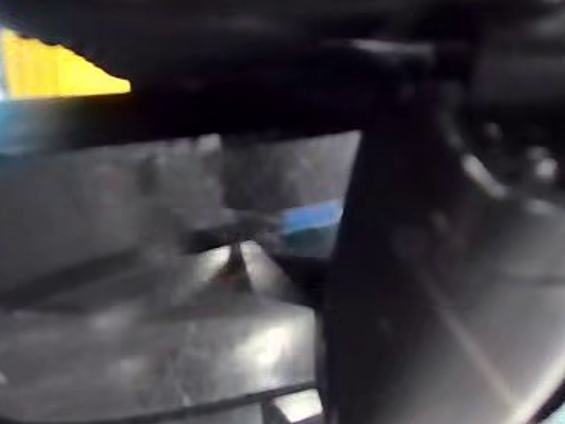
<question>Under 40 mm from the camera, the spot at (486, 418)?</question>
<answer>No.</answer>
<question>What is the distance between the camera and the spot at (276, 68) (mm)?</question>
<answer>66</answer>
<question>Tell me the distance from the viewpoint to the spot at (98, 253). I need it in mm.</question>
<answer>73</answer>
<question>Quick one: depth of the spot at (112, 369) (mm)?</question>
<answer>85</answer>
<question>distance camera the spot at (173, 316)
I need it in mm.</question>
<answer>84</answer>
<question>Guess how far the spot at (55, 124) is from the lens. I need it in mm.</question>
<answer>68</answer>
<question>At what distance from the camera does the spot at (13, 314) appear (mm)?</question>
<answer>72</answer>
